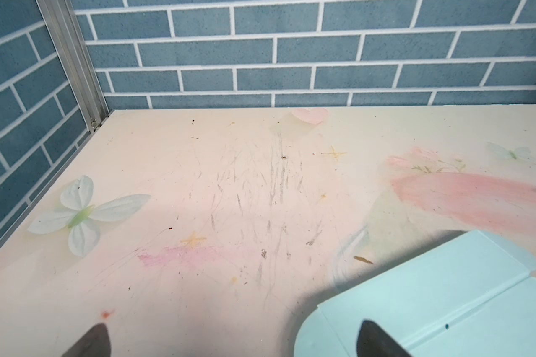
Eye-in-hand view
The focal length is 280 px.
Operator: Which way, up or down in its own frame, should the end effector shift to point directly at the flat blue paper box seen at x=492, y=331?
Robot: You'd move down.
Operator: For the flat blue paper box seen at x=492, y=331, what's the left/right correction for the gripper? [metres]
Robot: 0.177 m to the right or so.
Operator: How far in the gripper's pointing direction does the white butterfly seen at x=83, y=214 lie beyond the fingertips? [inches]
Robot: 7.4 in from the fingertips.
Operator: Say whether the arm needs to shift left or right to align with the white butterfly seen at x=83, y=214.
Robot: Going by the photo, left.
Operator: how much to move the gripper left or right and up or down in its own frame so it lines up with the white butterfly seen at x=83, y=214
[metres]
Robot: You'd move 0.152 m to the left and 0.083 m down.
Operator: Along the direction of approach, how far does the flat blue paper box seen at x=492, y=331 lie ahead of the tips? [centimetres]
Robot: 6.1 cm forward.
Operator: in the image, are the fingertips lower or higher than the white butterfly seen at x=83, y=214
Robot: The fingertips are lower in the image.
